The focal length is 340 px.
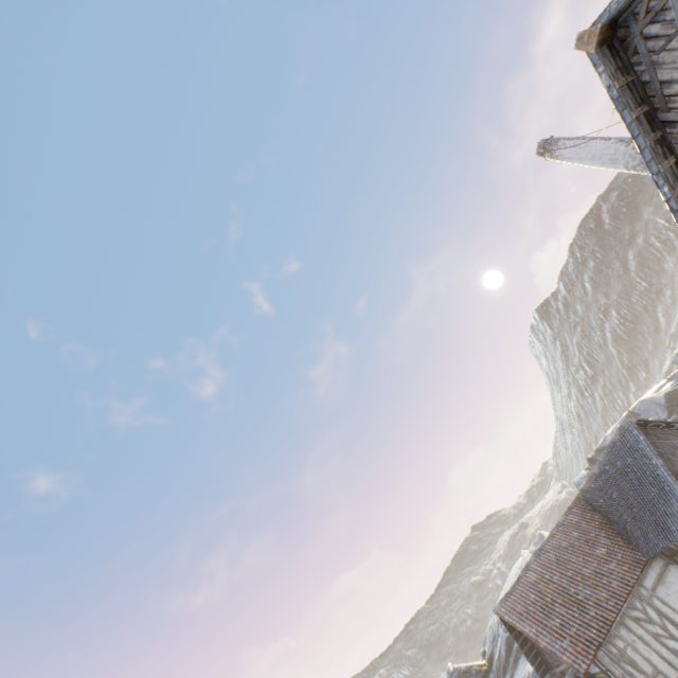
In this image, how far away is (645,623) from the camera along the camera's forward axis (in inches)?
505

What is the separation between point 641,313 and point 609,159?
300 feet

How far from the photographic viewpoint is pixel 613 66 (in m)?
5.61

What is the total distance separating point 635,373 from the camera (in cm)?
7856

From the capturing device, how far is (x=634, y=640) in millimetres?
12555

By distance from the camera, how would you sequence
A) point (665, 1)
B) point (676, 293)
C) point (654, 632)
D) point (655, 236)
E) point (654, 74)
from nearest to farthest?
point (665, 1) → point (654, 74) → point (654, 632) → point (676, 293) → point (655, 236)

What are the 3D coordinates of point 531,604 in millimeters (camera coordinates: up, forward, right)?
(-11944, 15258, 8654)

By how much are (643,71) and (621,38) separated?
0.66 metres

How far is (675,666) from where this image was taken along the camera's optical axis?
1189 centimetres

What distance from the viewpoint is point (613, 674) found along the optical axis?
40.0ft

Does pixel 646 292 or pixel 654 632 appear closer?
pixel 654 632

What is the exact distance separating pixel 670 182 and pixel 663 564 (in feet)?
54.1

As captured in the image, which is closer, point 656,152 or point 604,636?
point 656,152

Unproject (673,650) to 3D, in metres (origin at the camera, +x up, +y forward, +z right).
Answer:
(-11.20, 12.17, 12.00)

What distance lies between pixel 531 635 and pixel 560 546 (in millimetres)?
4590

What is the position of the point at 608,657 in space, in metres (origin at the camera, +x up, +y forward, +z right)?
(-11.58, 12.33, 9.80)

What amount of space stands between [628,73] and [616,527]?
18.6 m

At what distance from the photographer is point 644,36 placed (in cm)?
543

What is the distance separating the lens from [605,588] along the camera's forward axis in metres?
14.0

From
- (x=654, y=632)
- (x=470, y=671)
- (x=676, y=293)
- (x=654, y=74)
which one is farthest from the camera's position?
(x=676, y=293)

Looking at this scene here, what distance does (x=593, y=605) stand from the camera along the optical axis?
1372cm

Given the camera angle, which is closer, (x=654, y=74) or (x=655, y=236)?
(x=654, y=74)

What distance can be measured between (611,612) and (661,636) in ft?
4.87
